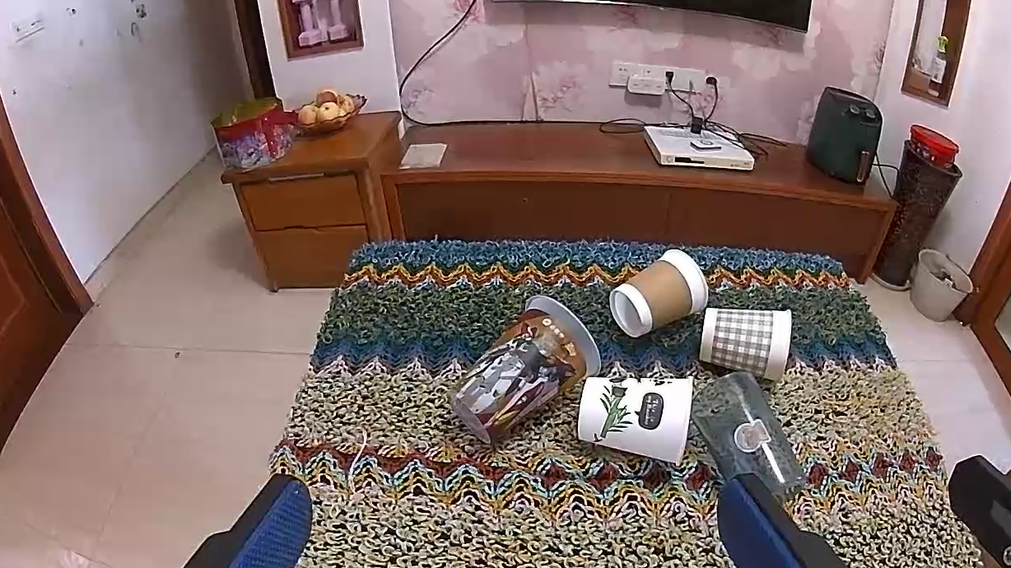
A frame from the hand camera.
The span of the white leaf-print cup at (x=635, y=416) from edge to edge is 58mm.
Taking its longest dimension, the white leaf-print cup at (x=635, y=416) measures about 85mm.
The distance separating the white leaf-print cup at (x=635, y=416) and the dark printed cup at (x=521, y=382) is roughly 92mm.
